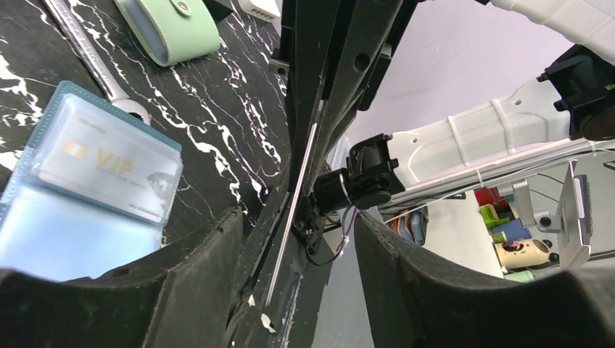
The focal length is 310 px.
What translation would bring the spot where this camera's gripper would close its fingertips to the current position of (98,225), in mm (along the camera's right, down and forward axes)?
(-136, 15, 63)

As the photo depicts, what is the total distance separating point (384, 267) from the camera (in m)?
0.097

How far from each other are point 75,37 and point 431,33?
57.1cm

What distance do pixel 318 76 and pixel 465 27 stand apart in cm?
54.8

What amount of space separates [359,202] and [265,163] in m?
0.146

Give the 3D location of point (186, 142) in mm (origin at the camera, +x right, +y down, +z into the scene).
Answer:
(-118, -35, 320)

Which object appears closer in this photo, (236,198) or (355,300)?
(236,198)

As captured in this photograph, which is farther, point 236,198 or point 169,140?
point 236,198

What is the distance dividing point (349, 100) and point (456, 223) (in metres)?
3.289

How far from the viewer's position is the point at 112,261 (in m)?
0.211

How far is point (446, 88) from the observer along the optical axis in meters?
0.646

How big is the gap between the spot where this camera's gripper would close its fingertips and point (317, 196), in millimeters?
342

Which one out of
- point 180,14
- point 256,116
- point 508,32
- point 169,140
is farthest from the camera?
point 508,32

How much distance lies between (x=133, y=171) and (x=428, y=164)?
0.340 meters

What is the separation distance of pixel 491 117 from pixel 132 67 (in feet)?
1.292

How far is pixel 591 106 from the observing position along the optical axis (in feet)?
1.048

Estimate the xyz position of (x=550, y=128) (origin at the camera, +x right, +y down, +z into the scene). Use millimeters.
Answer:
(276, -54, 344)

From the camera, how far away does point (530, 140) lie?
1.184 feet

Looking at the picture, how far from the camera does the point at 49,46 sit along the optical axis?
0.234 m

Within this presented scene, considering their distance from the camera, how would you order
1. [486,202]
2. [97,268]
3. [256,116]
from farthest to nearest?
1. [486,202]
2. [256,116]
3. [97,268]

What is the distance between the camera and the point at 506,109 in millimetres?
363

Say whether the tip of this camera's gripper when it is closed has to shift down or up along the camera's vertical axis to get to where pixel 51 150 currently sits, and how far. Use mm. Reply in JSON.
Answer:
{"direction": "up", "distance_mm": 34}

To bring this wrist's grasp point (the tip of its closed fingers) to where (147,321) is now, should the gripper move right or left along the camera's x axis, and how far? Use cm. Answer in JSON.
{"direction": "left", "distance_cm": 2.7}

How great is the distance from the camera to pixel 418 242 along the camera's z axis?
0.778 metres

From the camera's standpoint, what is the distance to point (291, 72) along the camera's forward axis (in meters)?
0.195

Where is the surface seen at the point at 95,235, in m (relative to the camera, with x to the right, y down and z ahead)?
(-0.138, 0.039, 0.208)

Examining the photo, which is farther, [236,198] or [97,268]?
[236,198]
